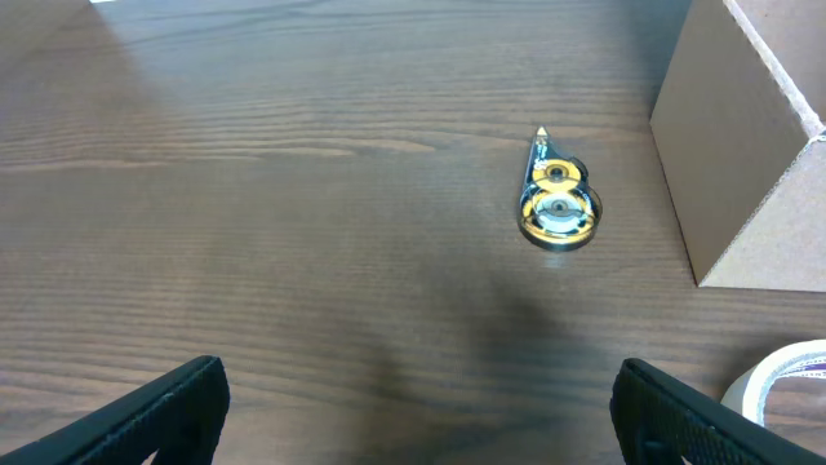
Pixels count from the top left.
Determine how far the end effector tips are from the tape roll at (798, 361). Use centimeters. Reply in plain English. The Euclidean distance from the gripper fingertips to the tape roll at (798, 361) is 17.3 centimeters.
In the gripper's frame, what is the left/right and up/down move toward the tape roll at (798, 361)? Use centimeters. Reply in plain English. To center the tape roll at (798, 361) on the tool axis, the gripper moves 15.6 centimeters right and 4.9 centimeters down.
